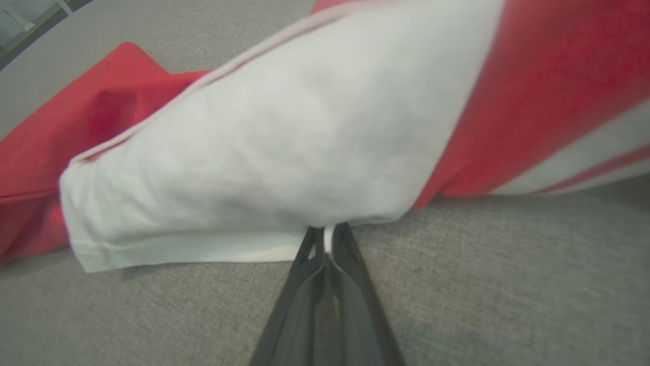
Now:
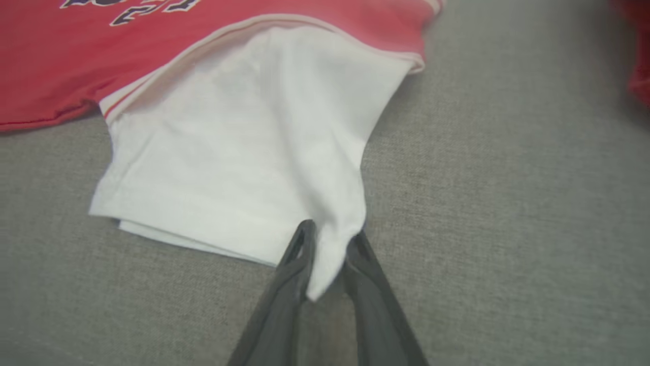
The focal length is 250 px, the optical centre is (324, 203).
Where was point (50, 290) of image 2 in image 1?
out of view
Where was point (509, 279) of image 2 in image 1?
out of view
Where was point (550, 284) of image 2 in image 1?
out of view
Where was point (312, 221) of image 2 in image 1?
moved
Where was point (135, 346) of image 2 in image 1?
out of view
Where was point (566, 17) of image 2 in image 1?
out of view
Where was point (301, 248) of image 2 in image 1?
on the gripper
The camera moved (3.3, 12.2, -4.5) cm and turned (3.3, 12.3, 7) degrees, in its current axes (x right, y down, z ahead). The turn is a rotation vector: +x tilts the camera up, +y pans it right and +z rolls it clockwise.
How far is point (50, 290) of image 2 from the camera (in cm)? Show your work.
In image 1: out of view, so can't triangulate
Depth by eye ~ 10.8 cm
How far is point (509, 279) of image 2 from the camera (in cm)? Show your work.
In image 1: out of view, so can't triangulate
Depth by eye ~ 8.8 cm
